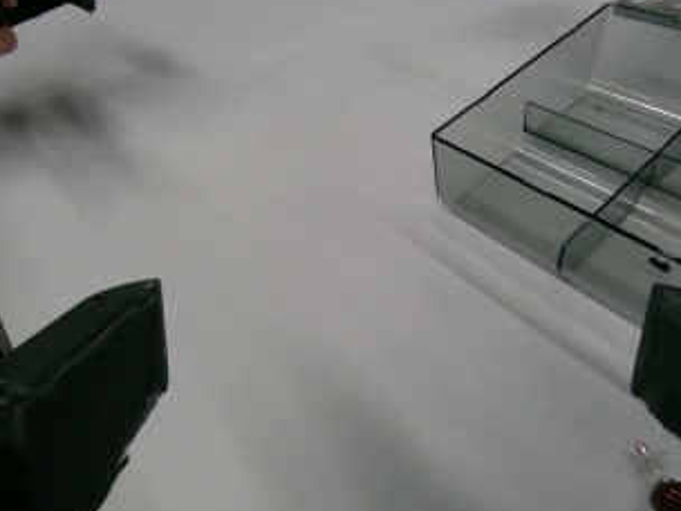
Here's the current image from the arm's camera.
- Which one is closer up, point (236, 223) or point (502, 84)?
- Point (502, 84).
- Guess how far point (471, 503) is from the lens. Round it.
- Around 15 cm.
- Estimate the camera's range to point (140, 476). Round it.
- Around 17 cm.
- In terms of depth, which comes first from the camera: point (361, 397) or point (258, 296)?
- Point (361, 397).
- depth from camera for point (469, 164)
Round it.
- Around 18 cm.
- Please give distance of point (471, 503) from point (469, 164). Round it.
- Around 12 cm.
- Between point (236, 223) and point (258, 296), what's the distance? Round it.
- Around 5 cm.
